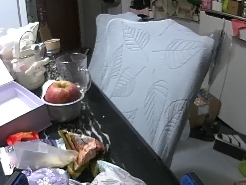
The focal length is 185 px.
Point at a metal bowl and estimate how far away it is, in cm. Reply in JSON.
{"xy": [64, 112], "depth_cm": 39.0}
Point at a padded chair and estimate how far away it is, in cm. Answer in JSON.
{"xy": [147, 82], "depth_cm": 52.3}
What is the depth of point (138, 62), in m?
0.56
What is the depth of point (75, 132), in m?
0.39
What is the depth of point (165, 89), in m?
0.46
